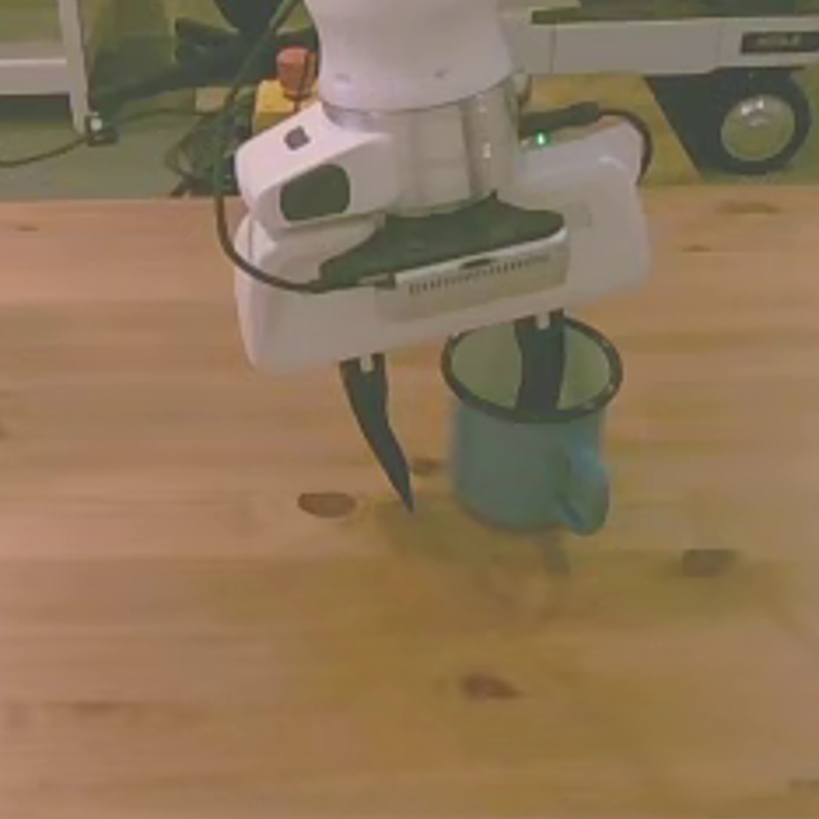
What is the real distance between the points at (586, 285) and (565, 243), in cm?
2.6
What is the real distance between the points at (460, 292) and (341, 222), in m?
0.08
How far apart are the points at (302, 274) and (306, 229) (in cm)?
3.0
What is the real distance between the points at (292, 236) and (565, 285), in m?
0.14
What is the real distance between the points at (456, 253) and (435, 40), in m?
0.11
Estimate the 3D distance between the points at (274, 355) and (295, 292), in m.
0.03
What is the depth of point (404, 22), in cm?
57.0
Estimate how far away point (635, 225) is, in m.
0.65
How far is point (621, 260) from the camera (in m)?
0.66
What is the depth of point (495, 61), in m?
0.59
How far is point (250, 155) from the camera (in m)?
0.63
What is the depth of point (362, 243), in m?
0.64
